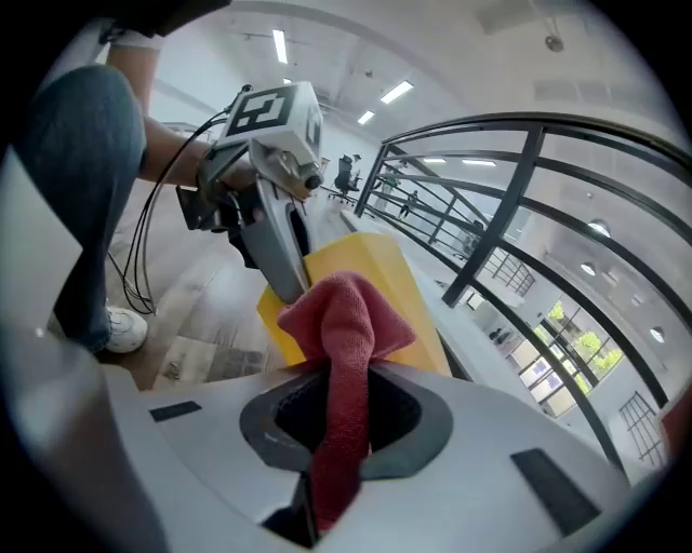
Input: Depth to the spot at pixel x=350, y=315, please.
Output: 0.095 metres
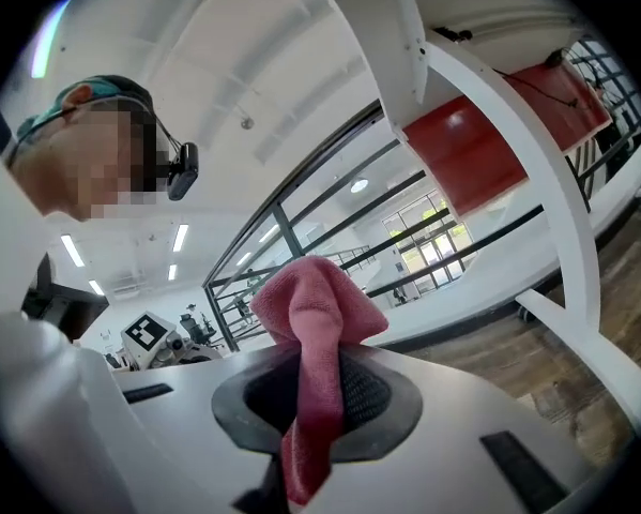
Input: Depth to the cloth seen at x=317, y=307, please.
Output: 0.094 metres
